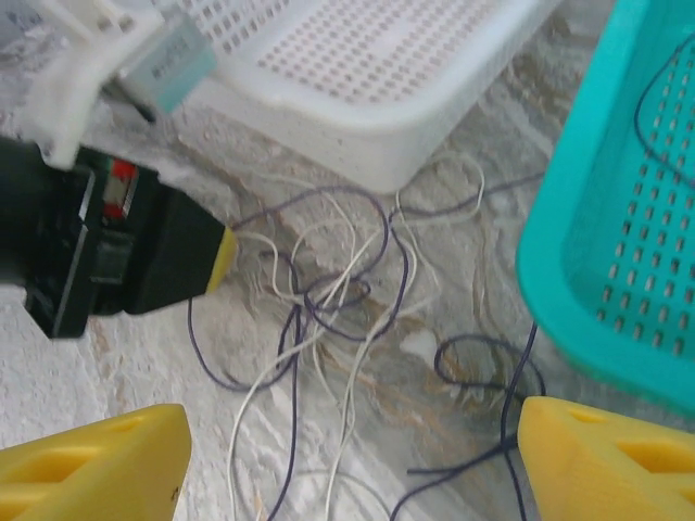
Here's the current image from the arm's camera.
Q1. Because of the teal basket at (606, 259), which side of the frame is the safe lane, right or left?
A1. Left.

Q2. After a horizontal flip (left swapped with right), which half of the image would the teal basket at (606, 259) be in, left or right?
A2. Left.

